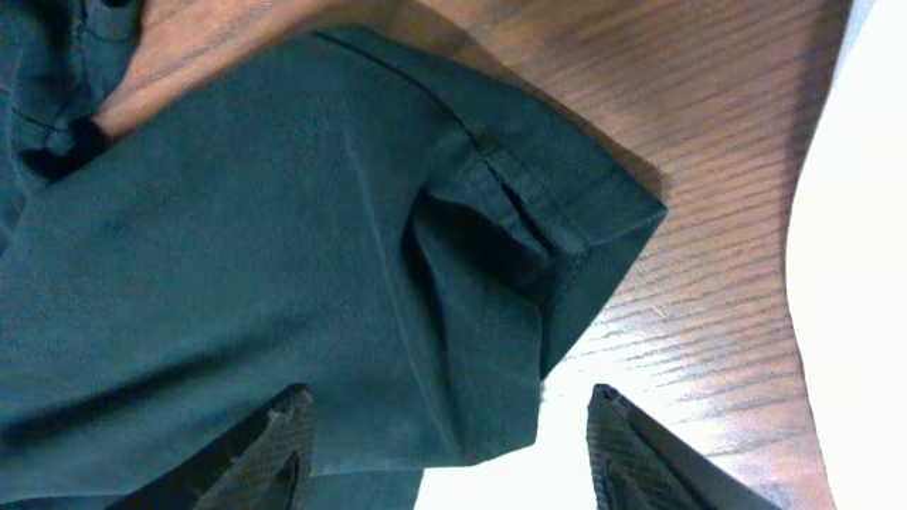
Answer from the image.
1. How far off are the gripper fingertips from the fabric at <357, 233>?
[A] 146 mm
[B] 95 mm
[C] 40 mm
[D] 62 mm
[B] 95 mm
